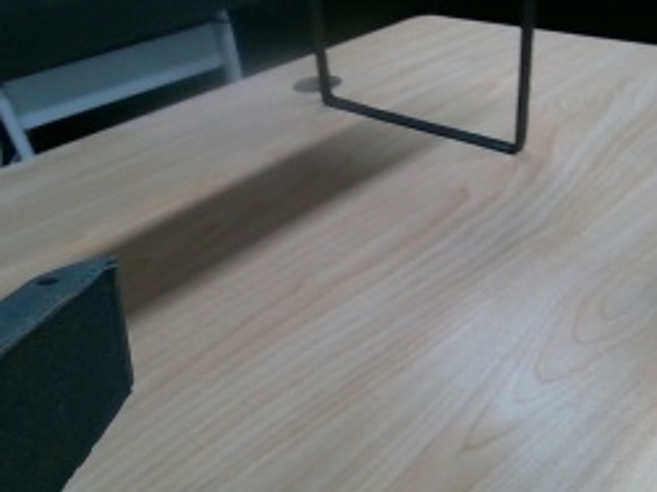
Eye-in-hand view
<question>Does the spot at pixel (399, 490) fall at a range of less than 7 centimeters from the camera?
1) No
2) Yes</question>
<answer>1</answer>
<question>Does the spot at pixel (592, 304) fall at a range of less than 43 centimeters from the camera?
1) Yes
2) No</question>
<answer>1</answer>
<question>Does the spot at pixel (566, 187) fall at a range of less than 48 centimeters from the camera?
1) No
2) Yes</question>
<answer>2</answer>
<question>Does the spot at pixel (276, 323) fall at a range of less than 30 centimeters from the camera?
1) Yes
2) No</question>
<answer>1</answer>
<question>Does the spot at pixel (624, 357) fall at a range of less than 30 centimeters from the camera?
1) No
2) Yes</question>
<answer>2</answer>
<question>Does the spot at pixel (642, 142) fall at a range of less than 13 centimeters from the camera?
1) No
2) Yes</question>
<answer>1</answer>
